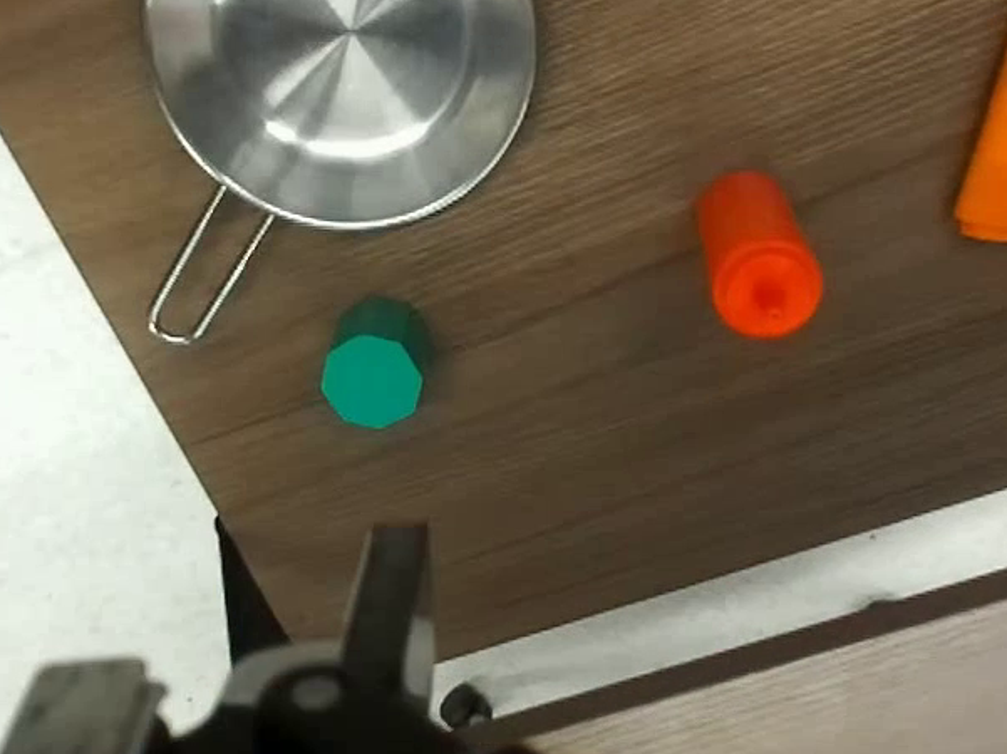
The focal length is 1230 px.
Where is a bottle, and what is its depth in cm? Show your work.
Position in the image: (758, 257)
Endpoints: (705, 265), (809, 245)
Apparent span = √((809 − 705)² + (265 − 245)²) = 106 px
True span ≈ 3.5 cm
Distance = focal length × true span / apparent span = 1230 × 3.5 / 106 = 40.6 cm
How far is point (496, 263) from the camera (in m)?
0.490
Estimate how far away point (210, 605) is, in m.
1.426
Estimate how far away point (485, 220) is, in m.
0.481
